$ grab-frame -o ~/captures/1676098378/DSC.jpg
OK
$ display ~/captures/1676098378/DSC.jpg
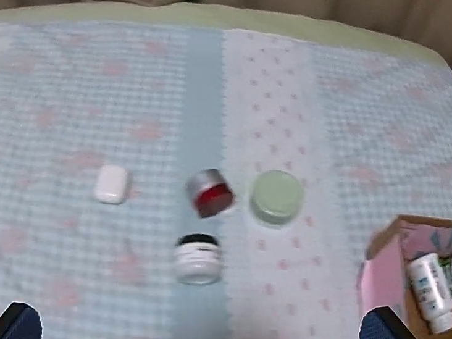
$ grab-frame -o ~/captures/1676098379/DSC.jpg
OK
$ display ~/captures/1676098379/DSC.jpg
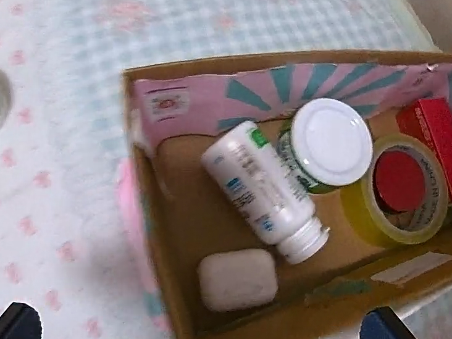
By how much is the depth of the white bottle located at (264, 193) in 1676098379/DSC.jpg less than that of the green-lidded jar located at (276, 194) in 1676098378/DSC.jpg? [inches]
9.4 in
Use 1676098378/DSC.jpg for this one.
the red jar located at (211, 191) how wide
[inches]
2.2 in
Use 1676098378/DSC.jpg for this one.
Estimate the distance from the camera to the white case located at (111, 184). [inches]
21.4 in
